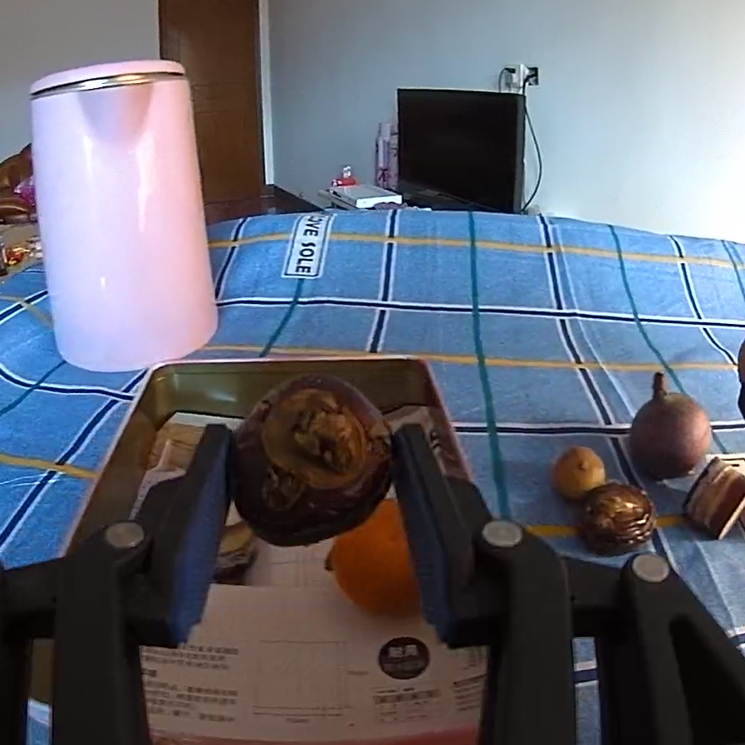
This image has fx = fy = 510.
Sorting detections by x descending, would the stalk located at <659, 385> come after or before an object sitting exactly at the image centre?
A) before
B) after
A
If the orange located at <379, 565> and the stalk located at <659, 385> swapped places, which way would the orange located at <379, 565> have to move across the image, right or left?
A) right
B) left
A
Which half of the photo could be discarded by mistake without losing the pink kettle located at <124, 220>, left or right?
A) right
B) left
A
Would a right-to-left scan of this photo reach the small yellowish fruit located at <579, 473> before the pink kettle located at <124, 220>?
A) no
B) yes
B
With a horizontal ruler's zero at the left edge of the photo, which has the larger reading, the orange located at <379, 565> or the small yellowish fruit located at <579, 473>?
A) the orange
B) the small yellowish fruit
B
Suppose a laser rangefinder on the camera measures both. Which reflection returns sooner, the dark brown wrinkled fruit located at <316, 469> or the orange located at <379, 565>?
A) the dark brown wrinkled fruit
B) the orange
A
